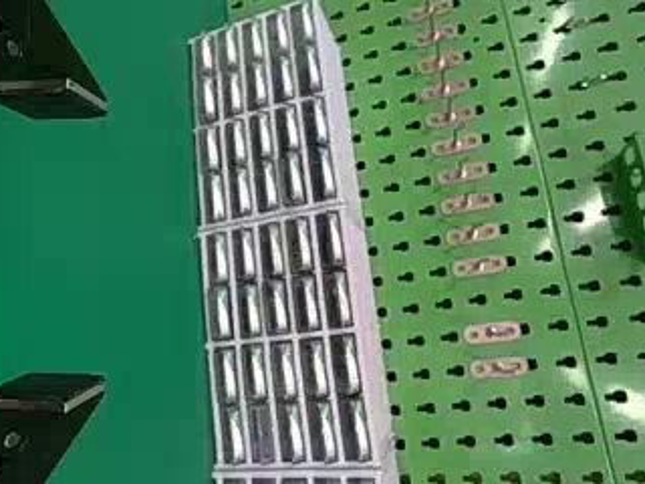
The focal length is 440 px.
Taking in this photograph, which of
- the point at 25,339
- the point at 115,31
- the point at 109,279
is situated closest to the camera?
the point at 25,339

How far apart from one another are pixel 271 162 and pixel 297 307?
0.692 ft

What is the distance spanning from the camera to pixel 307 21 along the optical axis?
64.4cm

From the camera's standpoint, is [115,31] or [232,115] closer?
[115,31]

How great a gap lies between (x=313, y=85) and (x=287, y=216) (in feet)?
0.638

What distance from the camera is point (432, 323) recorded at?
2.217 feet

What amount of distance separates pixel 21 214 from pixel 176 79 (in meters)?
0.371

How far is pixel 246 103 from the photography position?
0.654 m

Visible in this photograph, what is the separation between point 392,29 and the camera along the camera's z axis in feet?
2.554

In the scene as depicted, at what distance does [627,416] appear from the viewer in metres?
0.589

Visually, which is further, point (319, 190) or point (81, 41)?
point (319, 190)

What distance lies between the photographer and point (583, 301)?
2.052 ft

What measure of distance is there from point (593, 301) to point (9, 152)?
0.718 metres

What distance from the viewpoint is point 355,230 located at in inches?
25.50

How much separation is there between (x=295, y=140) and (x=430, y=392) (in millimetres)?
424

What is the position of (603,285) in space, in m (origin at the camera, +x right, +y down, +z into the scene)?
(0.393, 0.061, 0.622)

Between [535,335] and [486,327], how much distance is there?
65 mm

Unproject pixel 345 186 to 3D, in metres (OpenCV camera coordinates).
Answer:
(0.032, -0.079, 0.624)

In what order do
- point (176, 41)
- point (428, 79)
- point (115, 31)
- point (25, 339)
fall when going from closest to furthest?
point (25, 339) < point (115, 31) < point (176, 41) < point (428, 79)

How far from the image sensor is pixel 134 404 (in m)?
0.451

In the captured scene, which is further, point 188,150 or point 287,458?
point 188,150

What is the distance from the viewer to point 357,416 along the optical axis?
0.536 metres

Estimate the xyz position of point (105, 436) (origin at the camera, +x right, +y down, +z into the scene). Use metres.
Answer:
(-0.209, 0.188, 0.405)
